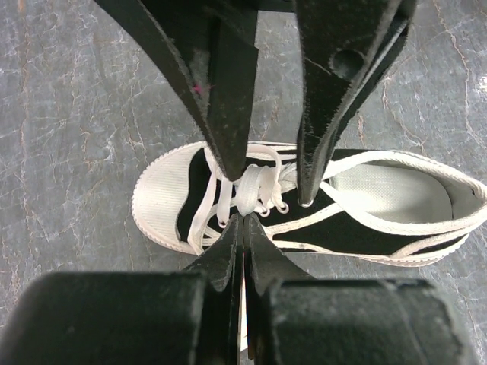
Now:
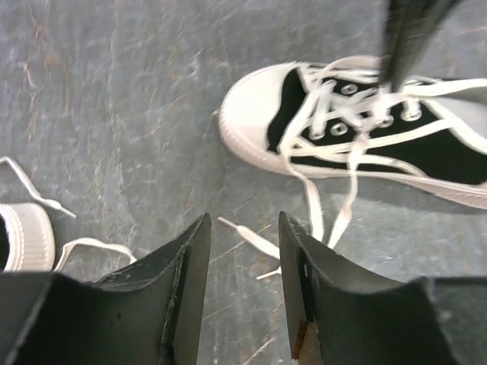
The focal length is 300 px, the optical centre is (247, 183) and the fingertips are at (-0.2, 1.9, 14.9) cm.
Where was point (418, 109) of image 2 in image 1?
[310, 194]
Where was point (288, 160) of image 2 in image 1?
[200, 249]
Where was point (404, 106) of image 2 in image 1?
[299, 192]
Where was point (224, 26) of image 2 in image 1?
[135, 104]
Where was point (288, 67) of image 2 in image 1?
[196, 147]
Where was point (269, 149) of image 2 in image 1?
[181, 240]
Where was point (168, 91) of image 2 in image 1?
[84, 179]
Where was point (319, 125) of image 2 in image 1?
[223, 214]
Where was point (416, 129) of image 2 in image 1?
[313, 214]
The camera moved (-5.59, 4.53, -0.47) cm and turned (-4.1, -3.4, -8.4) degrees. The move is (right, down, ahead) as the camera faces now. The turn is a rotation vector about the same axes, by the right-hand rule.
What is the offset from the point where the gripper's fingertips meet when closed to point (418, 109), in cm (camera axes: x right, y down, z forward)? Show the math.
Match in image 1: (310, 194)
Lens distortion: small
Corrected for the turn = (310, 194) rotated by (4.1, 3.4, 8.4) degrees = (328, 183)
Parallax in x = 328 - 418 = -90 px
Pixels from centre = 328 - 247 = 81 px
Depth = (focal length · move right - pixels from centre · move ahead) / parallax = (300 · (-5.59) - 81 · (-0.47)) / (-90) = (-1677 - (-38.07)) / (-90) = -1638.93 / (-90) = 18.2 cm
Right of the camera ≈ 10.5 cm
Down from the camera ≈ -4.6 cm
From the fingertips = (right, down, depth) - fingertips = (10.5, -4.6, 18.2) - (-0.2, 1.9, 14.9) = (10.7, -6.5, 3.3) cm
Between the fingers? no
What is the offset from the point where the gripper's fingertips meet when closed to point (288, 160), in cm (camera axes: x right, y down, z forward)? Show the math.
Match in image 1: (200, 249)
Lens distortion: small
Corrected for the turn = (200, 249) rotated by (4.1, 3.4, 8.4) degrees = (211, 220)
Parallax in x = 211 - 288 = -77 px
Pixels from centre = 211 - 247 = -36 px
Depth = (focal length · move right - pixels from centre · move ahead) / parallax = (300 · (-5.59) - (-36) · (-0.47)) / (-77) = (-1677 - 16.92) / (-77) = -1693.92 / (-77) = 22.0 cm
Right of the camera = (x - centre x) · depth / focal length = (288 - 247) · 22.0 / 300 = 3.0 cm
Down from the camera = (y - centre y) · depth / focal length = (160 - 183) · 22.0 / 300 = -1.7 cm
From the fingertips = (right, down, depth) - fingertips = (3.0, -1.7, 22.0) - (-0.2, 1.9, 14.9) = (3.2, -3.6, 7.1) cm
Between the fingers? no
